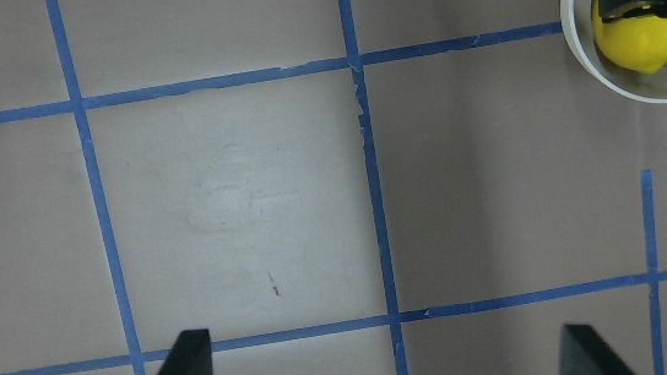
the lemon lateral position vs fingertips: Right: 216 mm.
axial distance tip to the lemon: 286 mm.
